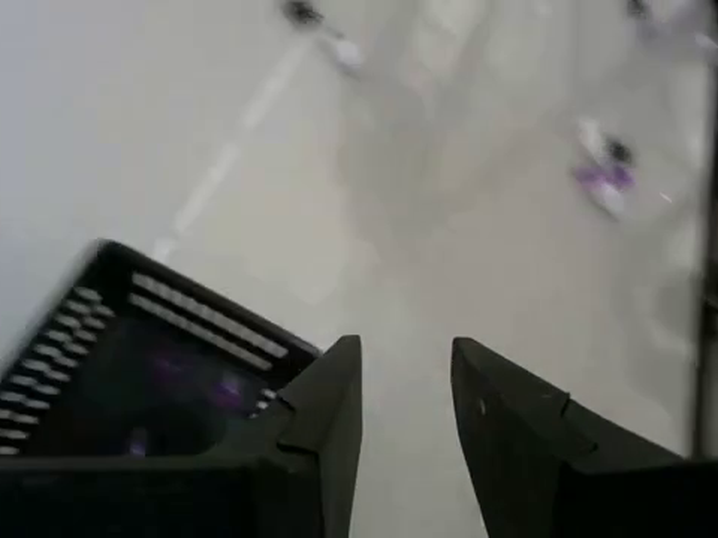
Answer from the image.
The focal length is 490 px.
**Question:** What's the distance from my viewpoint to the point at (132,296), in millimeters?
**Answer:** Approximately 234 mm

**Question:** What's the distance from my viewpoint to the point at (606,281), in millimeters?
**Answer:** Approximately 386 mm

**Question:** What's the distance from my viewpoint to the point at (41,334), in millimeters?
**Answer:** Approximately 188 mm

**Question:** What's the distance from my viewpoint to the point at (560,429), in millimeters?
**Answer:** Approximately 65 mm

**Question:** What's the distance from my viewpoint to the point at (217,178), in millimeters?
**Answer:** Approximately 290 mm

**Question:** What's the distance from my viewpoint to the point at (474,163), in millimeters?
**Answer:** Approximately 369 mm

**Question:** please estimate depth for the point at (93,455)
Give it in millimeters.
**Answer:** Approximately 226 mm

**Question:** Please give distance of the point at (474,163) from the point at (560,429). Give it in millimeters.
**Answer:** Approximately 327 mm

